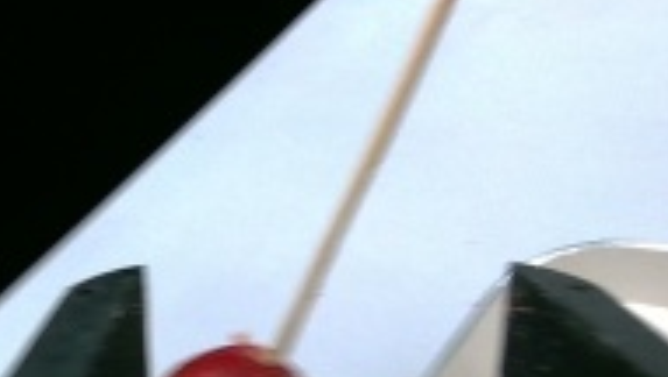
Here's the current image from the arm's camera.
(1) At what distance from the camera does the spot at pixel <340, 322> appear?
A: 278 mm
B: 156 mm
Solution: A
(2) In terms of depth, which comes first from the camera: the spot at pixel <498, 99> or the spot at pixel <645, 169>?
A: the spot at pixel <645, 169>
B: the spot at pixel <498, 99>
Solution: A
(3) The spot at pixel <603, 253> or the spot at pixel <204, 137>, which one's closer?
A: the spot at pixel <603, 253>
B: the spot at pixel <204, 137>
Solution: A
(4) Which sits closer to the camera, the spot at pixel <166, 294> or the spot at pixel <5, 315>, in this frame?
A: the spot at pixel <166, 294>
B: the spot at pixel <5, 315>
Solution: A
